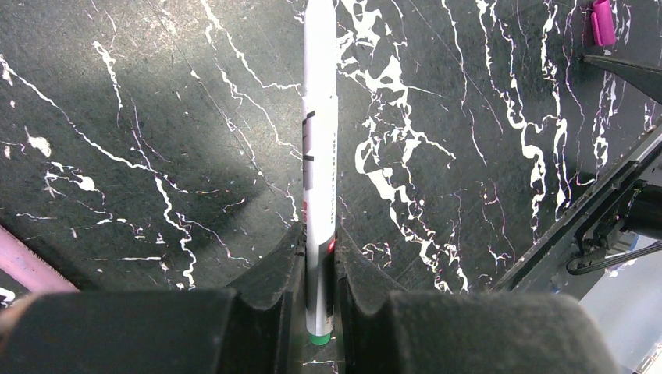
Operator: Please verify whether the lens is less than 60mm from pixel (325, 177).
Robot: no
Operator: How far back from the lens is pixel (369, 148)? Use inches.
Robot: Approximately 8.5in.
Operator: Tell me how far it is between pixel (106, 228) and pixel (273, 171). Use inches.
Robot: Best guess: 3.4in.
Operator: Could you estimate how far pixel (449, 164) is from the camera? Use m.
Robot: Maybe 0.255m.
